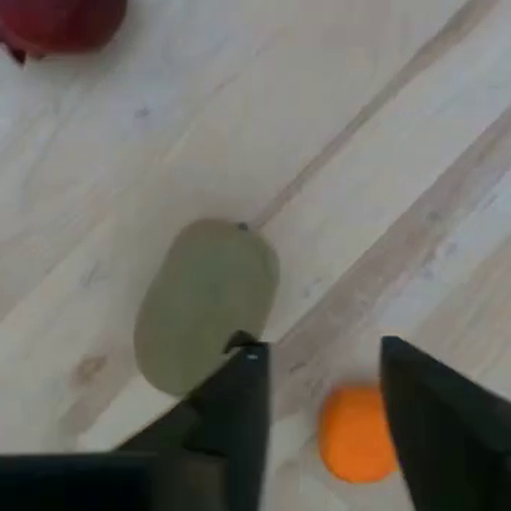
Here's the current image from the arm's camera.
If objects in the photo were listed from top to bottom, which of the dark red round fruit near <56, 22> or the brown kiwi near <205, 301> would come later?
the brown kiwi
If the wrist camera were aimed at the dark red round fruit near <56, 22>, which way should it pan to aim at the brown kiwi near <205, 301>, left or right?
right
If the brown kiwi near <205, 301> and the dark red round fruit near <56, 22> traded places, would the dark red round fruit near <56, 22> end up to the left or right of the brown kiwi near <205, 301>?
right
